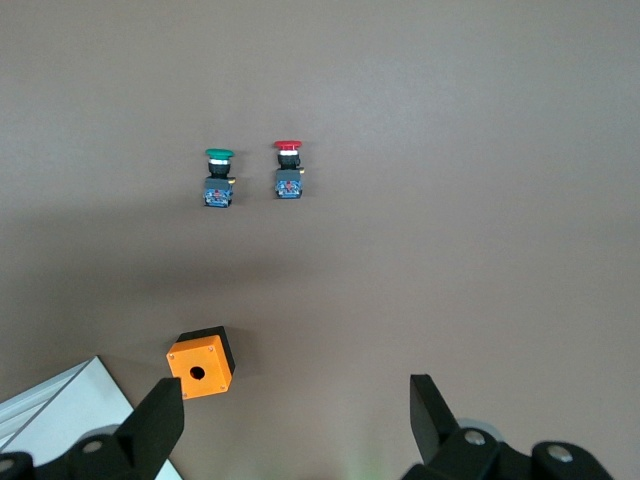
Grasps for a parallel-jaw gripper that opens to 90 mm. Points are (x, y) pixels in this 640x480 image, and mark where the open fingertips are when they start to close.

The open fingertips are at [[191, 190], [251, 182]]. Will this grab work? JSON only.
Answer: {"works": true}

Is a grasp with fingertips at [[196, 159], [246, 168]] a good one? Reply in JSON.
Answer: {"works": true}

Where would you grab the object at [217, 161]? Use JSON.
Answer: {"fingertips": [[202, 175], [242, 179]]}

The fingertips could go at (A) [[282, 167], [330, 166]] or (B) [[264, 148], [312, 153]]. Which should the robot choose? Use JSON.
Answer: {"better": "B", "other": "finger_hits_object"}

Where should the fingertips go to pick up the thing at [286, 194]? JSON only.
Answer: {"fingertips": [[270, 168], [309, 169]]}

